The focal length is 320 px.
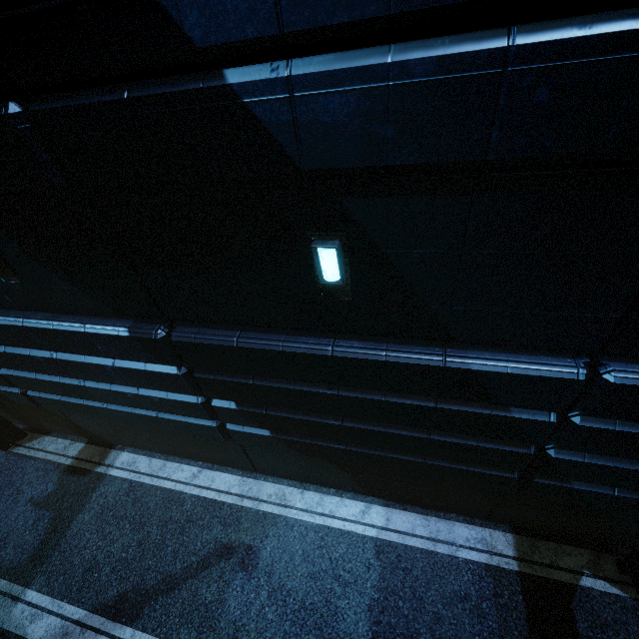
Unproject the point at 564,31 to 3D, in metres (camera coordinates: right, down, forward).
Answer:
(1.50, -1.77, 1.96)

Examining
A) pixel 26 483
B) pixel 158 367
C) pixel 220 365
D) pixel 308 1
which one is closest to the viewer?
pixel 308 1

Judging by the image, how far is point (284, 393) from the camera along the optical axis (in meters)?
5.52

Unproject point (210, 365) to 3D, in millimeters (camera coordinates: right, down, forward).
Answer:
(-1870, 794, 5465)

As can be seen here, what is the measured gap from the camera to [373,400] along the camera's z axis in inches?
198

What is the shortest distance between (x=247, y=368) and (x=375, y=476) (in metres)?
4.42

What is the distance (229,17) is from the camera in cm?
226

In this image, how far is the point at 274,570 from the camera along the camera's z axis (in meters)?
7.54

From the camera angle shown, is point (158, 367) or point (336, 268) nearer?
point (336, 268)

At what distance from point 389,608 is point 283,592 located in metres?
2.36

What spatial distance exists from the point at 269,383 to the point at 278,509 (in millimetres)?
5012

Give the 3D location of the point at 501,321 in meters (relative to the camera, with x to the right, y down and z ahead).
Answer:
(2.13, 0.03, 3.73)

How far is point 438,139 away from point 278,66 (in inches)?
53.1

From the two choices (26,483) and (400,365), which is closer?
(400,365)

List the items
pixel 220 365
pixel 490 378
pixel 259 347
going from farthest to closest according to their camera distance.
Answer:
pixel 220 365, pixel 259 347, pixel 490 378

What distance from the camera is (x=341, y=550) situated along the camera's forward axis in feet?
25.2

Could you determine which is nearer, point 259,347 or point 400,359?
point 400,359

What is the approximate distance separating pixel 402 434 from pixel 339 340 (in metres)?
2.25

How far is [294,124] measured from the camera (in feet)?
8.63

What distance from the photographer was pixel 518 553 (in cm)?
721

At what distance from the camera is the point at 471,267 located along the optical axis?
3350 mm

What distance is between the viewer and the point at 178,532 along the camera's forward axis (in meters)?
8.40

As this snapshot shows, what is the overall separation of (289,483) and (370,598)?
125 inches
